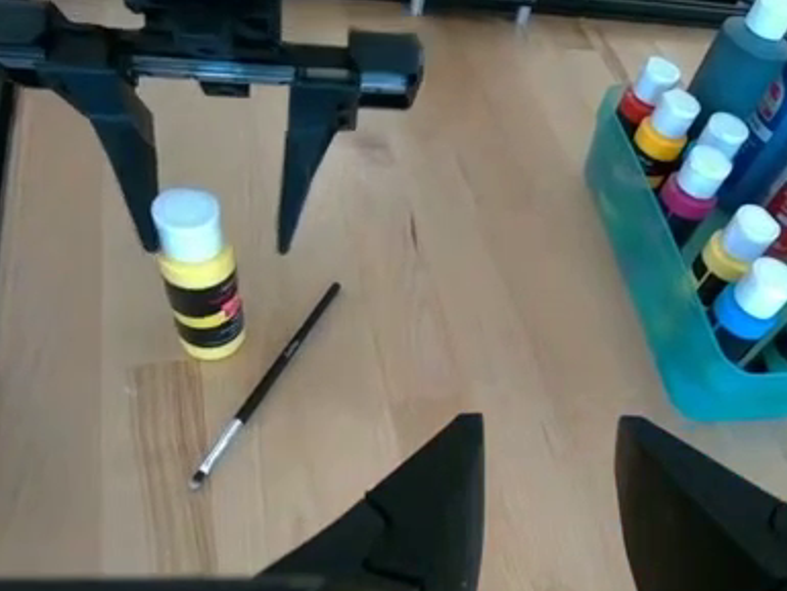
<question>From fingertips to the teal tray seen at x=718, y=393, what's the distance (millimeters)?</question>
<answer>approx 297 mm</answer>
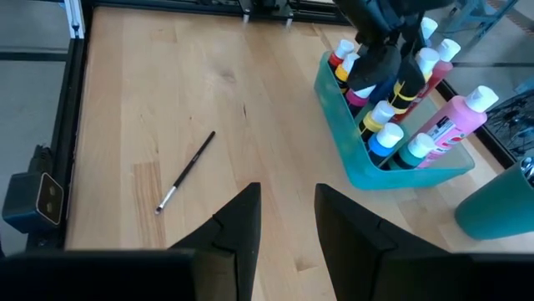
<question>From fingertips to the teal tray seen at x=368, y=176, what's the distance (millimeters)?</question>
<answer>approx 301 mm</answer>
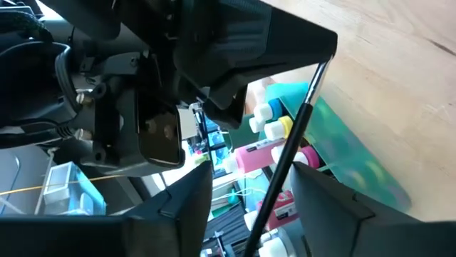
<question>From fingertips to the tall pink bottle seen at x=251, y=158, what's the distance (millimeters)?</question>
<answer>approx 310 mm</answer>
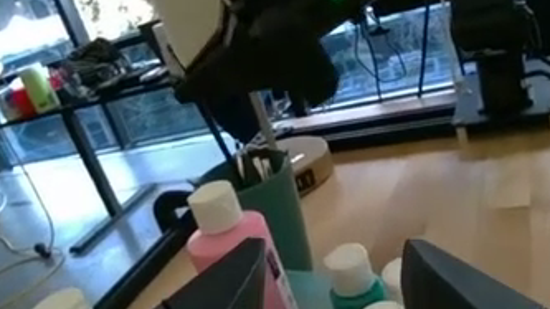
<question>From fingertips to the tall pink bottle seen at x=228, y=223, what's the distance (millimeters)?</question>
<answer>approx 206 mm</answer>
